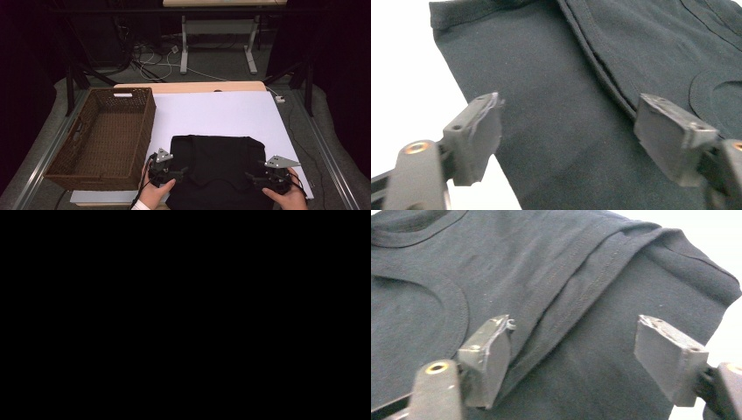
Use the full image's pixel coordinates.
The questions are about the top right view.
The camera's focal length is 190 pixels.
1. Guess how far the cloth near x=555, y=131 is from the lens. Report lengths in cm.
10.5 cm.
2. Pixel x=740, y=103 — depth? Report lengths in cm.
16.8 cm.
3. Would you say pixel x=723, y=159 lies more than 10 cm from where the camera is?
No.
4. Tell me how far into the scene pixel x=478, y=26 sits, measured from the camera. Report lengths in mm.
146 mm.
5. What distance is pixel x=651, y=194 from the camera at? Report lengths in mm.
100 mm.
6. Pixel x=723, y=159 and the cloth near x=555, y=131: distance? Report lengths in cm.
7.0 cm.
